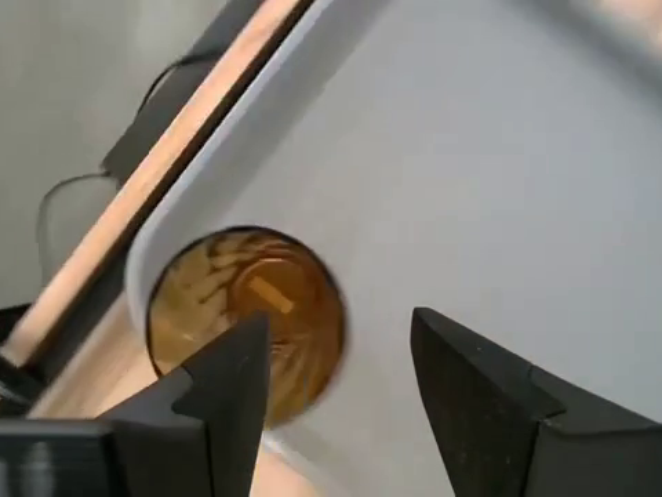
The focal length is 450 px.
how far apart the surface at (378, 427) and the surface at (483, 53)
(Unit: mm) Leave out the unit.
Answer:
264
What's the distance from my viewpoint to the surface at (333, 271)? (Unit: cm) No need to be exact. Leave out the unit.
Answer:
30
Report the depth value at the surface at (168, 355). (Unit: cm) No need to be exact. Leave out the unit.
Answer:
29
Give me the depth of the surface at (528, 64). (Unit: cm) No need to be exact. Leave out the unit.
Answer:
31
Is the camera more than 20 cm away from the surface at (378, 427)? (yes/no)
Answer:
Yes
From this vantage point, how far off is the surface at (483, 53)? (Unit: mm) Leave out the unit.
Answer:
309
